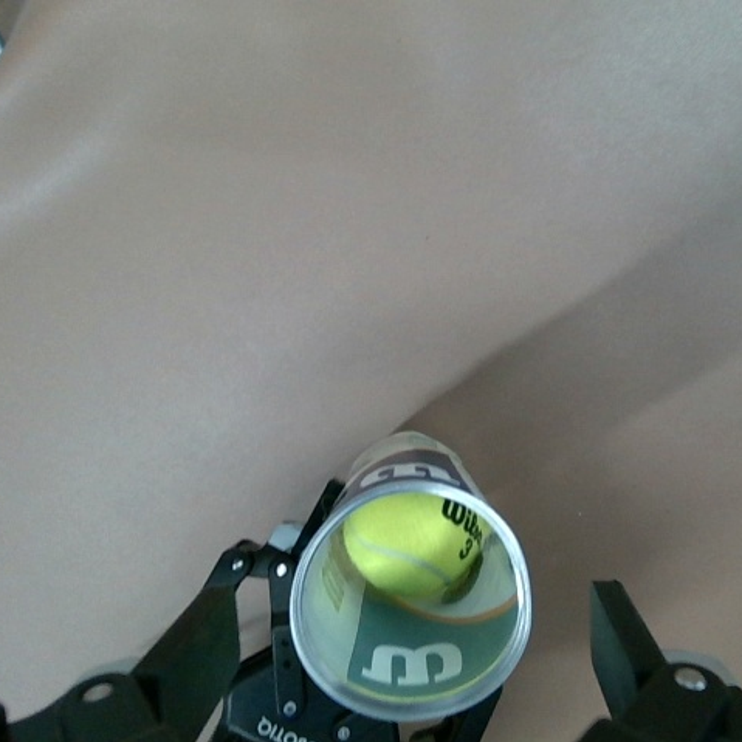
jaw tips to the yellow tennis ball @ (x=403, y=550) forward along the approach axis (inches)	3
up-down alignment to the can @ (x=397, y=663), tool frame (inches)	2 down
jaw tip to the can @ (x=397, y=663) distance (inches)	3
